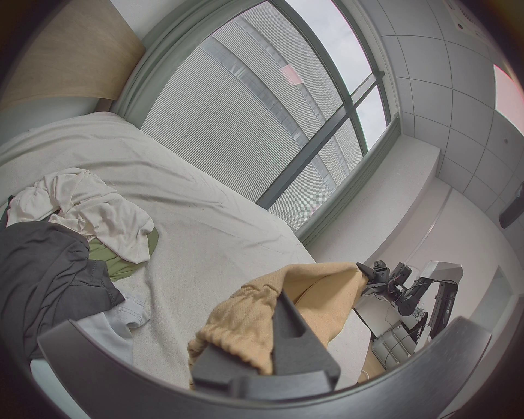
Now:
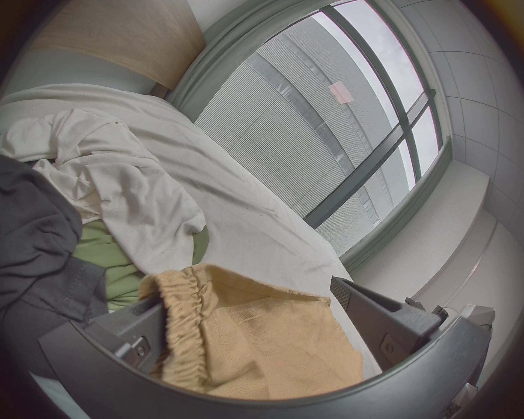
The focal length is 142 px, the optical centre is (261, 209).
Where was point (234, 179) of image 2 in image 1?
[179, 181]
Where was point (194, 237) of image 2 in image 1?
[148, 236]
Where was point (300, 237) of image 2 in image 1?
[244, 220]
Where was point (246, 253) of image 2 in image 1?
[187, 240]
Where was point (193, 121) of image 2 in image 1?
[139, 126]
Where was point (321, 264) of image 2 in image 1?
[263, 241]
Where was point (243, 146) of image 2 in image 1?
[189, 143]
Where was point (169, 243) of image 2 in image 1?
[134, 241]
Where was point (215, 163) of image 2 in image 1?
[161, 170]
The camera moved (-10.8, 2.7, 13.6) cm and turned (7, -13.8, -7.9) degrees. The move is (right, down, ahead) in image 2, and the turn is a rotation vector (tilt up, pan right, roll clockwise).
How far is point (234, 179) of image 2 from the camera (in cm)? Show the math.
Match in image 1: (179, 181)
Lens distortion: too large to triangulate
Estimated depth ≈ 56.1 cm
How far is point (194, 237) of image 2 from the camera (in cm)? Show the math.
Match in image 1: (148, 236)
Lens distortion: too large to triangulate
Estimated depth ≈ 18.8 cm
